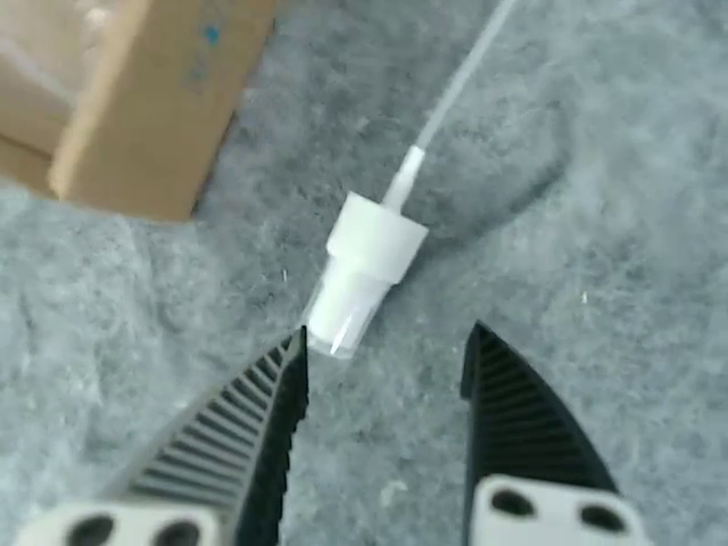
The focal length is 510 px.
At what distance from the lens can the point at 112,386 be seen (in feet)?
0.594

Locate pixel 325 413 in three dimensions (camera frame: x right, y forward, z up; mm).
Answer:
(-13, 171, -45)

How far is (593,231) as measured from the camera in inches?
6.11

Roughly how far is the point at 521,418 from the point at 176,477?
61 millimetres

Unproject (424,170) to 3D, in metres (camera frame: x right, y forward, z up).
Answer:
(0.019, 0.163, 0.034)

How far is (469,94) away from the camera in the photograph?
0.524 feet

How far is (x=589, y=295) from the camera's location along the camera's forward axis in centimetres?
15.6

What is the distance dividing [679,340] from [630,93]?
0.244 feet

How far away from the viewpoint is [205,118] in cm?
15.6

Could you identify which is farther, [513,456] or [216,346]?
[216,346]

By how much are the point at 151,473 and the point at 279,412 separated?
26mm

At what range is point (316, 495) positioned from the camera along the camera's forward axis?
0.173 meters

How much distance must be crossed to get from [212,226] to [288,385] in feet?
0.272

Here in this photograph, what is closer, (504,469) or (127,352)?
(504,469)

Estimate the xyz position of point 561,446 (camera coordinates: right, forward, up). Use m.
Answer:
(0.034, 0.089, -0.029)

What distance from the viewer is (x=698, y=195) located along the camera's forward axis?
15.1 centimetres

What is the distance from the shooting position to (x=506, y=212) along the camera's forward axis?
0.523 ft

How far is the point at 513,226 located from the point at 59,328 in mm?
160

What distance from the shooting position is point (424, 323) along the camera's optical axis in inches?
6.46

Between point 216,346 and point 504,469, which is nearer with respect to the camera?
point 504,469

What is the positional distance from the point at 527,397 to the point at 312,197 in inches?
3.84
